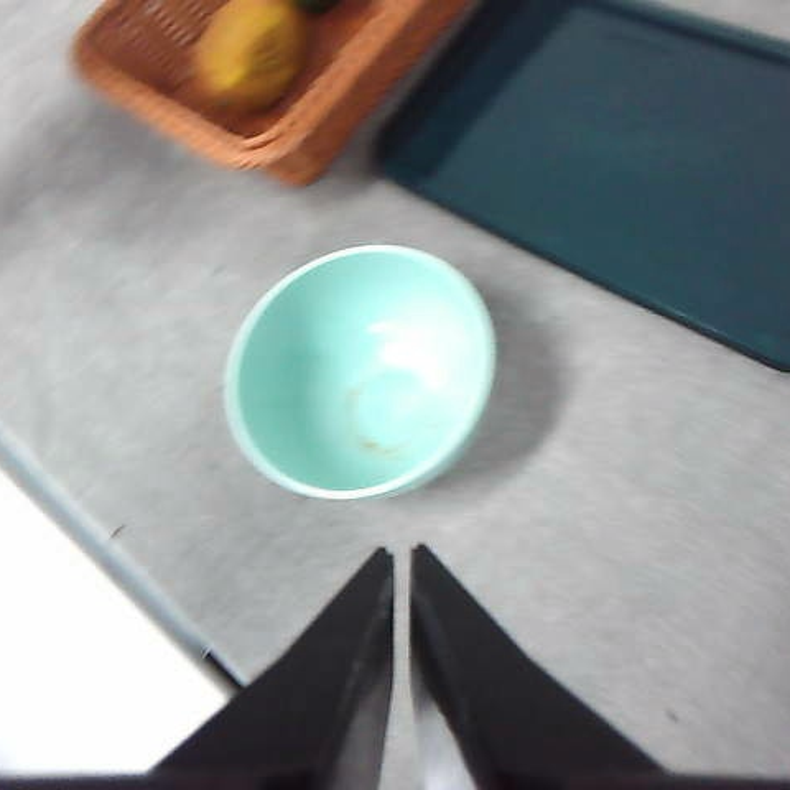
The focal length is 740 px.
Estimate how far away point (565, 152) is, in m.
0.40
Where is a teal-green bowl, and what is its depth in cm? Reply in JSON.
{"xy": [361, 371], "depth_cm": 38.2}
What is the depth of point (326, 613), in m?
0.10
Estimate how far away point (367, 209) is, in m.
0.42
